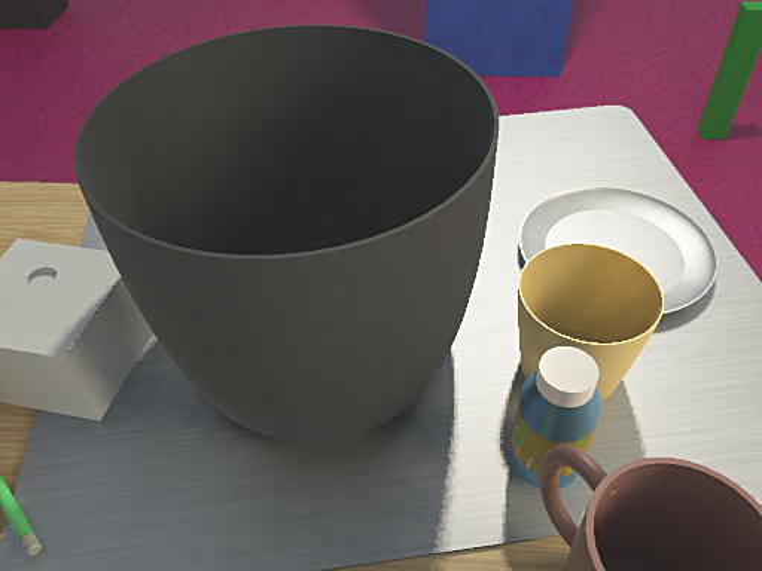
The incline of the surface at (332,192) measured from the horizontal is 79°.
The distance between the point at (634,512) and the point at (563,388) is 7cm.
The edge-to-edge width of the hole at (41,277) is 2cm.
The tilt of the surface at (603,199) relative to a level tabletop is 19°.
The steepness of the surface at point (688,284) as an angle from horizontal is 18°.
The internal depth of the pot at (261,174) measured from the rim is 17cm.
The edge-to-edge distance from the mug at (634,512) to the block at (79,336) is 28cm.
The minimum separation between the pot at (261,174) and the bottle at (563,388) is 5cm.
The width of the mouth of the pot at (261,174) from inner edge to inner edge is 22cm.
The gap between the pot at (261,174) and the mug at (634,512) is 8cm.
